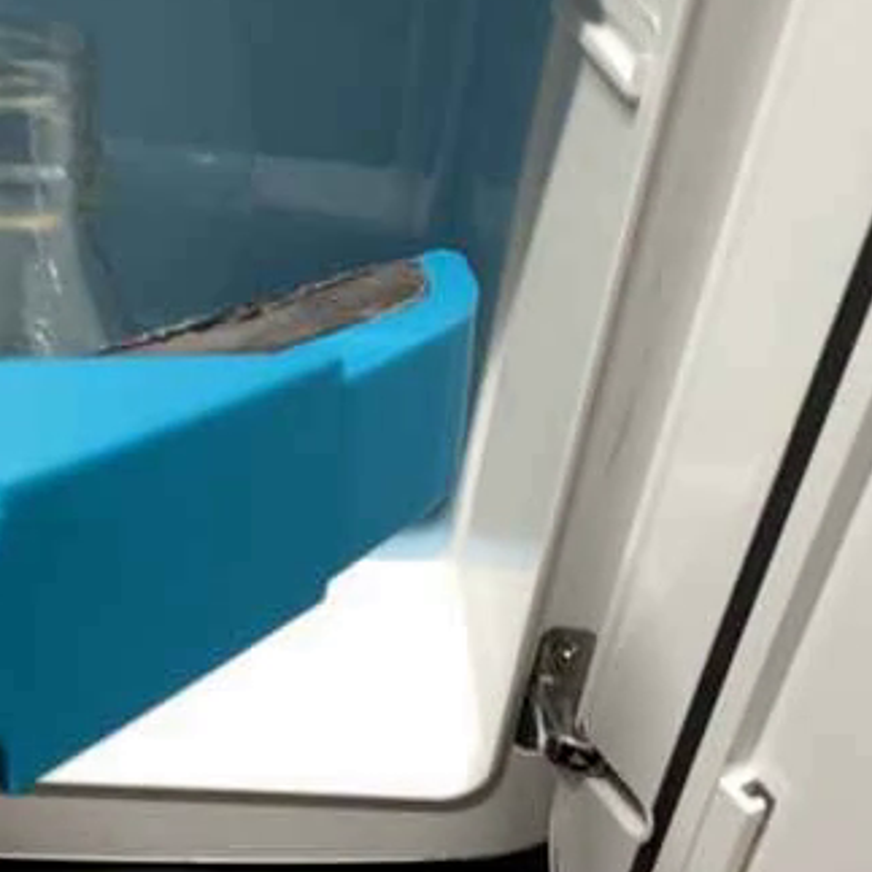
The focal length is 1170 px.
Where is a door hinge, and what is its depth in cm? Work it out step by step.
Location: (549, 730)
Opposite edges: (560, 627), (560, 765)
Apparent span = 765 - 627 = 138 px
True span: about 2.8 cm
Depth = focal length * true span / apparent span = 1170 * 2.8 / 138 = 23.7 cm
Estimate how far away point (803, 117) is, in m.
0.174
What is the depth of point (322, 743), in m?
0.274
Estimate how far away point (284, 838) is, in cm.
27.0
